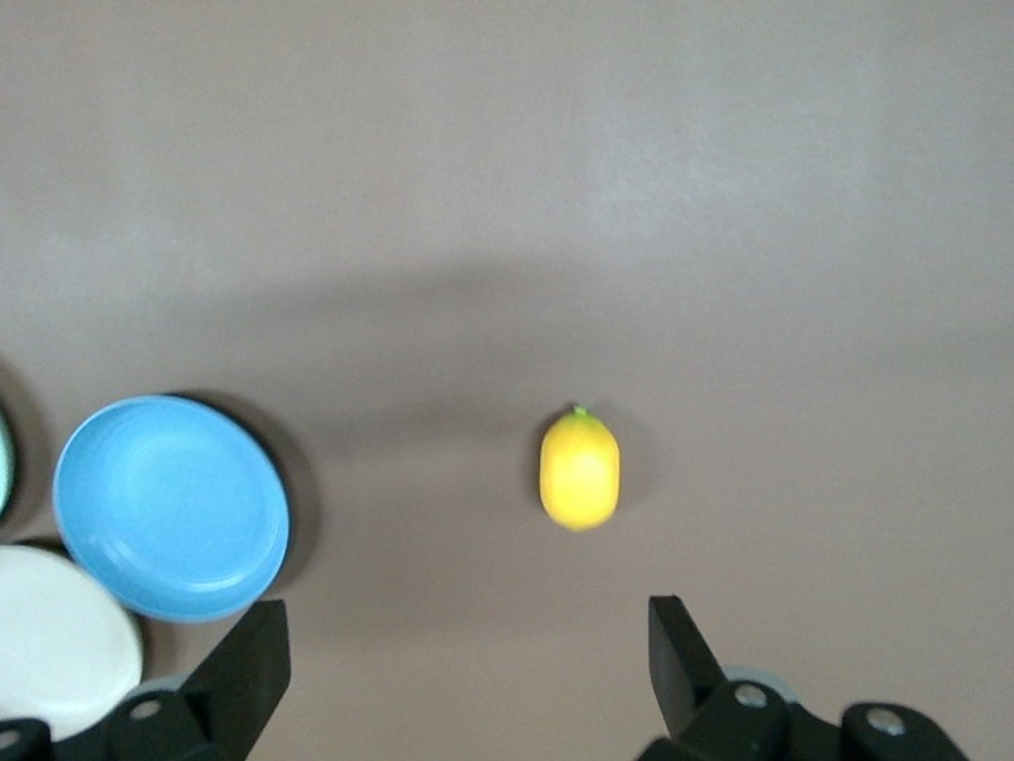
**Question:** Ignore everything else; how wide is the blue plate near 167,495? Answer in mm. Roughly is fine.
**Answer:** around 198 millimeters

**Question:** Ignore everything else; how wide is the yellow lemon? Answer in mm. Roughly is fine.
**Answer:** around 55 millimeters

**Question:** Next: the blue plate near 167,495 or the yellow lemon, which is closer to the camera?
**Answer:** the yellow lemon

